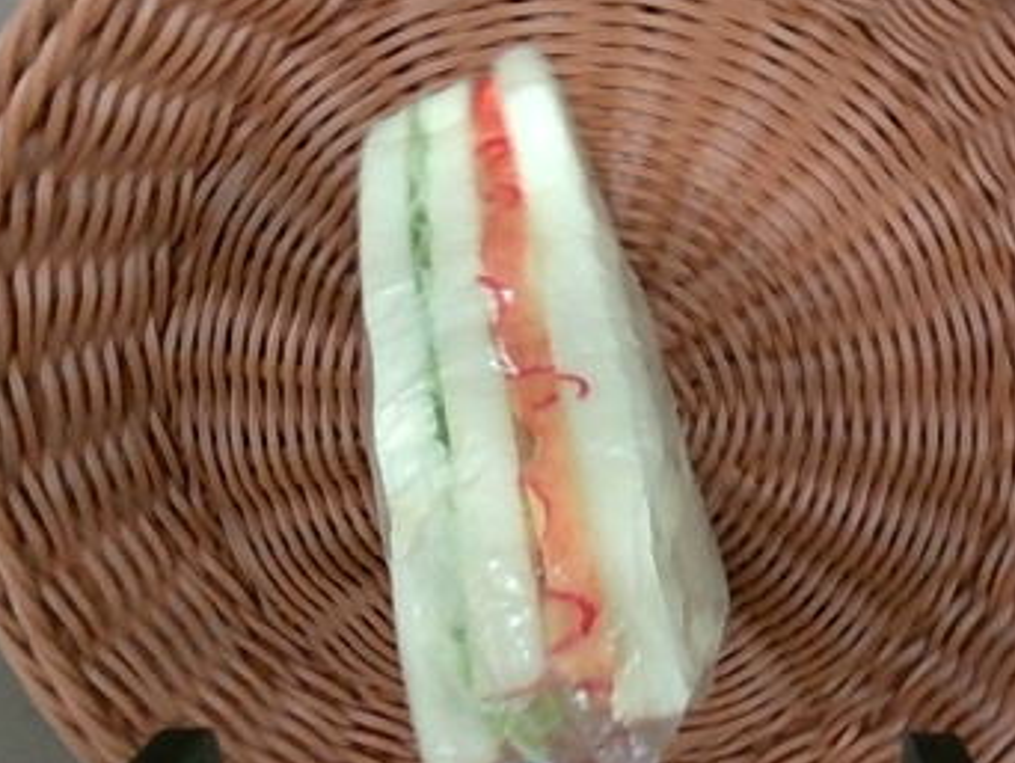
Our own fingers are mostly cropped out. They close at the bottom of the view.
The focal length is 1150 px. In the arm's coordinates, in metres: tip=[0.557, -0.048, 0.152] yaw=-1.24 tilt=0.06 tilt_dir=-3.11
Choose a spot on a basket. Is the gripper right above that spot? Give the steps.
Basket: pixel (1004, 247)
Spot straight below the gripper: (583, 666)
Offset right in the image: about 0.097 m
Offset up in the image: about 0.055 m
Image right, in the arm's axes = (cos(yaw), sin(yaw)) = (cos(-1.24), sin(-1.24)) = (0.325, -0.946)
Image up, in the arm's axes = (-sin(yaw), cos(yaw)) = (0.946, 0.325)
Move = offset right * image right + offset up * image up = 0.097 * (0.325, -0.946) + 0.055 * (0.946, 0.325) = (0.084, -0.074) m
Target = tip + move = (0.557, -0.048) + (0.084, -0.074) = (0.641, -0.122) m
Length of the move = sqrt(0.084^2 + (-0.074)^2) = 0.112 m
Lined up (within 0.02 m)? 0.112 >= 0.02, so no
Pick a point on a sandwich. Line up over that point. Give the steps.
Sandwich: pixel (529, 458)
Spot straight below the gripper: (583, 666)
Offset right in the image: about -0.010 m
Offset up in the image: about 0.029 m
Image right, in the arm's axes = (cos(yaw), sin(yaw)) = (cos(-1.24), sin(-1.24)) = (0.325, -0.946)
Image up, in the arm's axes = (-sin(yaw), cos(yaw)) = (0.946, 0.325)
Move = offset right * image right + offset up * image up = -0.010 * (0.325, -0.946) + 0.029 * (0.946, 0.325) = (0.024, 0.019) m
Target = tip + move = (0.557, -0.048) + (0.024, 0.019) = (0.581, -0.029) m
Length of the move = sqrt(0.024^2 + 0.019^2) = 0.031 m
Lined up before moving (within 0.02 m)? 0.031 >= 0.02, so no
